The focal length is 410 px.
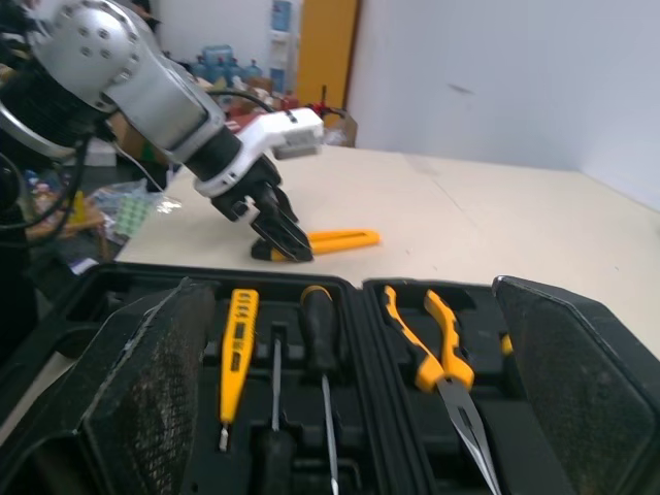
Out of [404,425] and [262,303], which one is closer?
[404,425]

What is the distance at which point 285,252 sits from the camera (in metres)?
0.361

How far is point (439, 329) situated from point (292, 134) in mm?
192

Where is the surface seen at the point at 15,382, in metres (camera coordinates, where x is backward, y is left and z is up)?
(-0.195, 0.150, -0.063)

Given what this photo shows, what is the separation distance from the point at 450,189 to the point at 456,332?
41.3cm

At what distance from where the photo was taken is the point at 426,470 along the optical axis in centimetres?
17.7

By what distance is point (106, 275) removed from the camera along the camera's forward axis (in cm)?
28.3

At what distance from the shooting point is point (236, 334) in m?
0.252

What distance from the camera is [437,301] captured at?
299mm

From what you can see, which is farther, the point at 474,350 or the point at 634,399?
the point at 474,350

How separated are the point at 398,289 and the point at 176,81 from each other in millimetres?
220

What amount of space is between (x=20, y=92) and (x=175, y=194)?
8.34 inches

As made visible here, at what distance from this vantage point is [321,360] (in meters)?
0.237

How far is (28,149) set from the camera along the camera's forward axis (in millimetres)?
286

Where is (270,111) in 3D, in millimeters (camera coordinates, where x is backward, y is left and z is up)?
(-383, 54, 131)

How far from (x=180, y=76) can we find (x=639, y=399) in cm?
31.7

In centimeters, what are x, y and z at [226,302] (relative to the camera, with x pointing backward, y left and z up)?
(-28.7, 7.1, -3.7)

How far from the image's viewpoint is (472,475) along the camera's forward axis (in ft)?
0.621

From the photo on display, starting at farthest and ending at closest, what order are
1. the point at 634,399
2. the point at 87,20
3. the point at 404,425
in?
the point at 87,20 → the point at 404,425 → the point at 634,399

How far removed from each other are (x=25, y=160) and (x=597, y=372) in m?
0.359

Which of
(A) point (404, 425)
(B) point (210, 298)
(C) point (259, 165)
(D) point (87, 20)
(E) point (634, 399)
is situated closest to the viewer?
(E) point (634, 399)

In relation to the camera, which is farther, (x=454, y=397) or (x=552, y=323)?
(x=454, y=397)

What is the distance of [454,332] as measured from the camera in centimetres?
27.1
